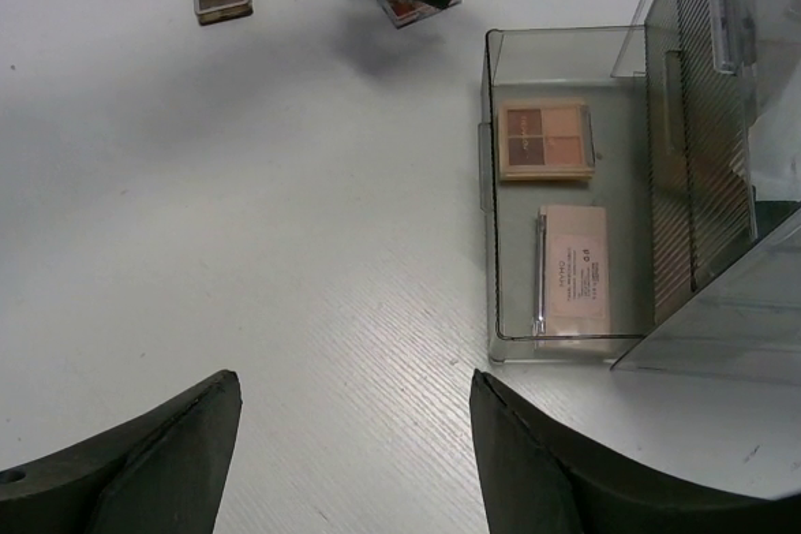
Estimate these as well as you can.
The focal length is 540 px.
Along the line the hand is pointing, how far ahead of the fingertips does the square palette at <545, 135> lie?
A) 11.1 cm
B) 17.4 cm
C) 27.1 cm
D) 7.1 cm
C
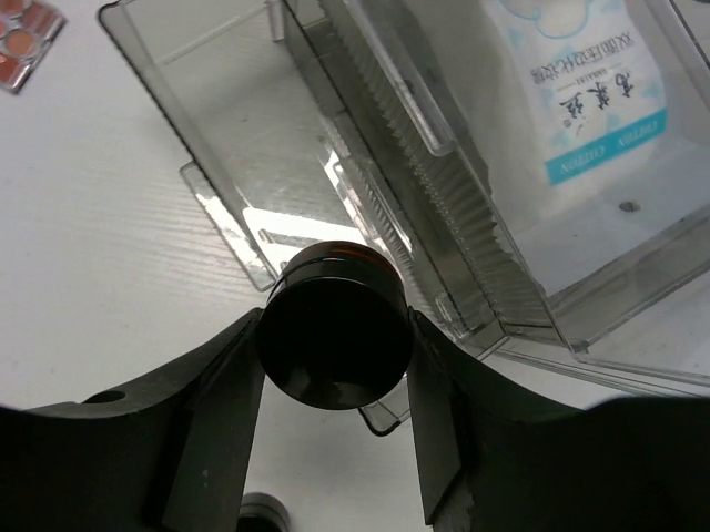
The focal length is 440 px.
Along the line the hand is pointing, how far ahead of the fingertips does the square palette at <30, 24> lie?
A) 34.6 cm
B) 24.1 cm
B
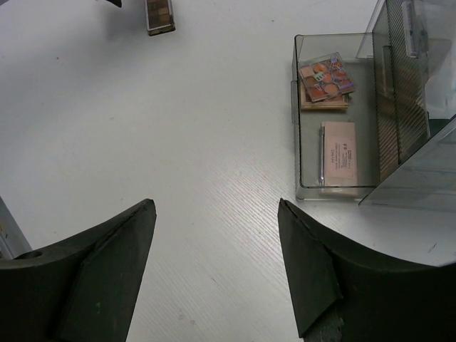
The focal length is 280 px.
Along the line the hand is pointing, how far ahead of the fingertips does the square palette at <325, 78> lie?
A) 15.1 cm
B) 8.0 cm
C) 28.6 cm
C
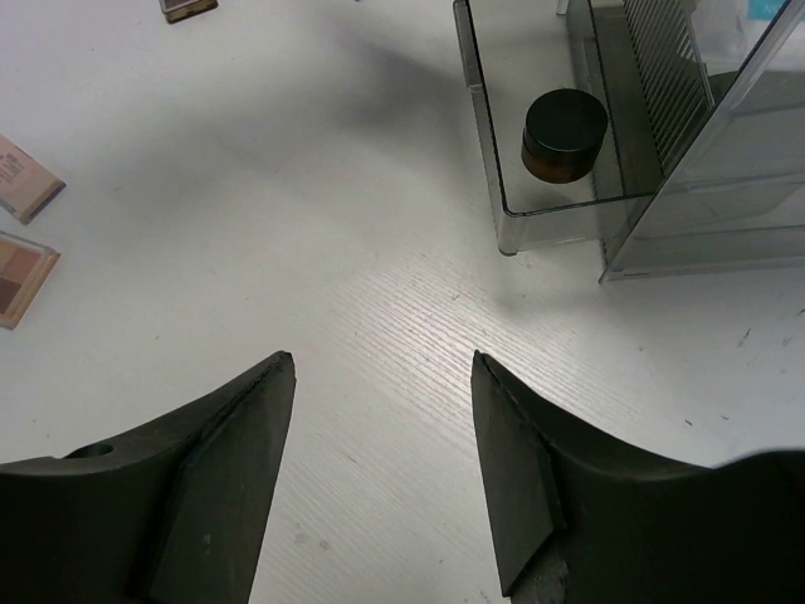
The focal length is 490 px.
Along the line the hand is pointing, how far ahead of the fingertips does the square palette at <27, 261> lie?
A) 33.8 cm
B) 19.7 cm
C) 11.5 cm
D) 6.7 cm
B
